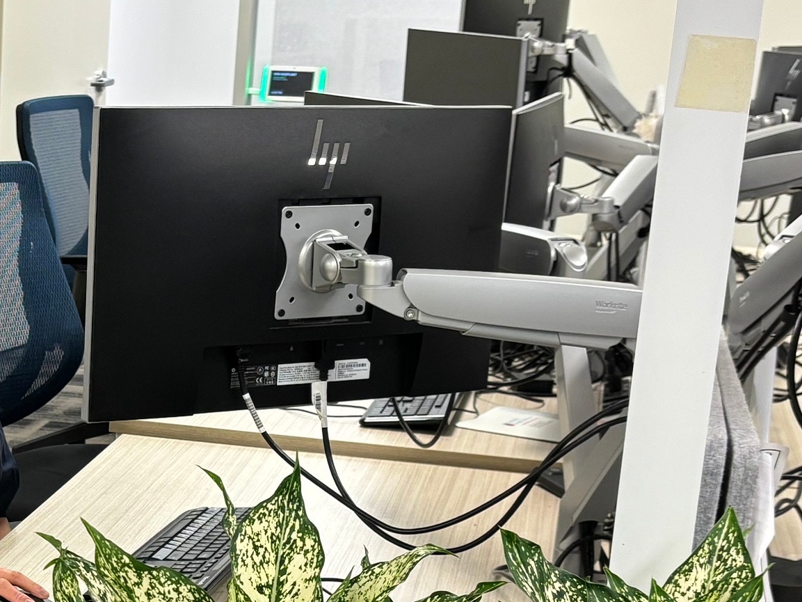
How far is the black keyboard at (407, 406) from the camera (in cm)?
211.7
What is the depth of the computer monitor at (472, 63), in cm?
267.2
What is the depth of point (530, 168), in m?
2.223
